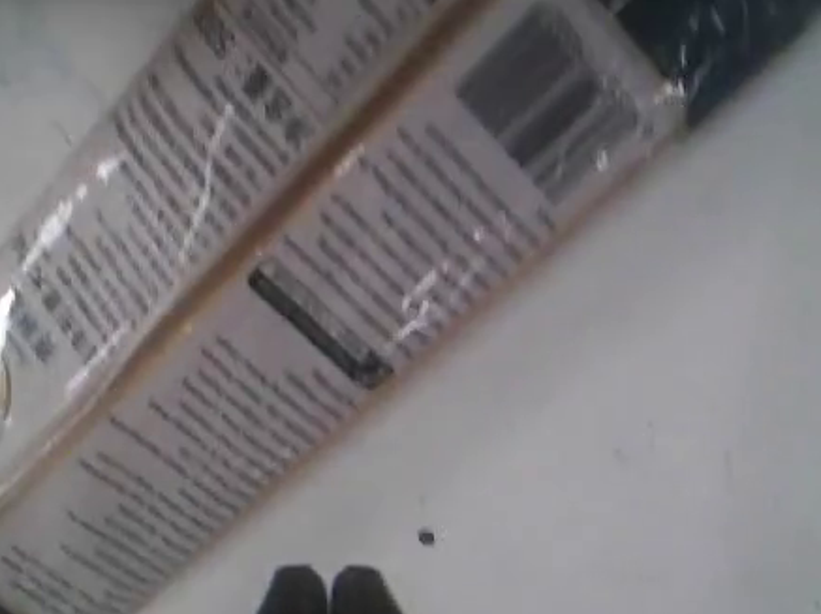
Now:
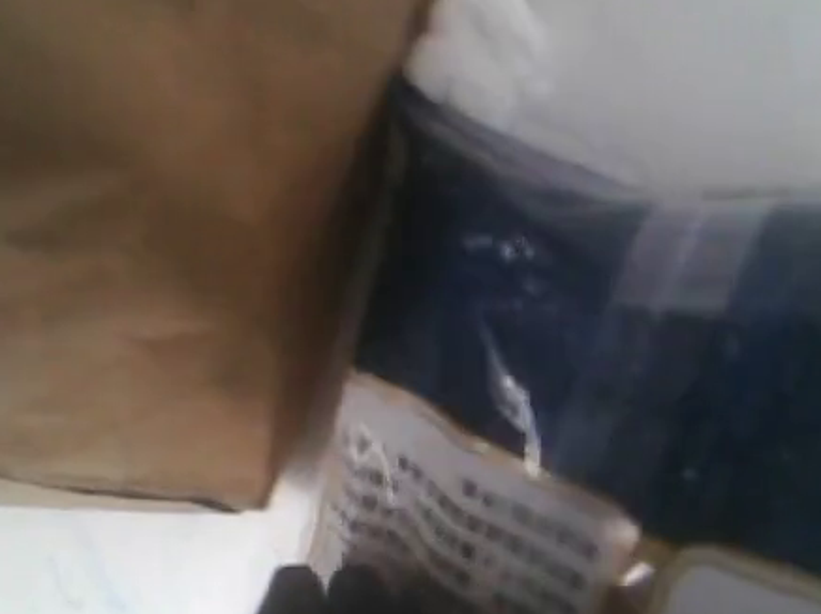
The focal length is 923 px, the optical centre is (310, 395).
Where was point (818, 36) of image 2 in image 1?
out of view
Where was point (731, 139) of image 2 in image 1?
out of view
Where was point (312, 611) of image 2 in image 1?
on the gripper
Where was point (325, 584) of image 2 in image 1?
on the gripper
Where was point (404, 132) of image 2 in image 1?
out of view
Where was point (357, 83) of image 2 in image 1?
out of view
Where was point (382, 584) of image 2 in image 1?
on the gripper
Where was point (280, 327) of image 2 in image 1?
out of view
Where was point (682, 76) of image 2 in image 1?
out of view
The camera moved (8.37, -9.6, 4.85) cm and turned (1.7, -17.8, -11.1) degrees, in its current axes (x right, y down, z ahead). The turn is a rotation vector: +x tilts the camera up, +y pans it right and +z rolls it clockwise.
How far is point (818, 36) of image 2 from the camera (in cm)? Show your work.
In image 1: out of view, so can't triangulate
Estimated depth ≈ 10.4 cm
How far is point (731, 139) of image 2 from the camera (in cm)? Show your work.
In image 1: out of view, so can't triangulate
Estimated depth ≈ 11.0 cm
